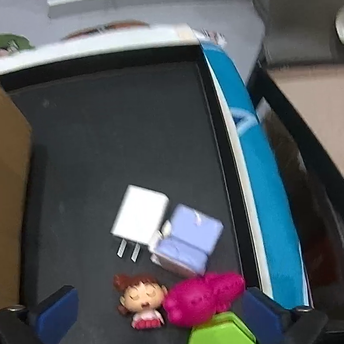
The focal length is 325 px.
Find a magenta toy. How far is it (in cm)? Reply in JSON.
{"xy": [204, 296], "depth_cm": 23.2}
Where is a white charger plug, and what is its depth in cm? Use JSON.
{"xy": [139, 214], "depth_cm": 27.8}
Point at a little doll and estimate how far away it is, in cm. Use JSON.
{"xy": [141, 301], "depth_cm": 24.0}
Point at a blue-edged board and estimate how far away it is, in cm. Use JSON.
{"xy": [260, 170], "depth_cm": 31.1}
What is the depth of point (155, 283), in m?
0.248
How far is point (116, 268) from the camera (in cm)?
28.0
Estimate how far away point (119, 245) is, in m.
0.288
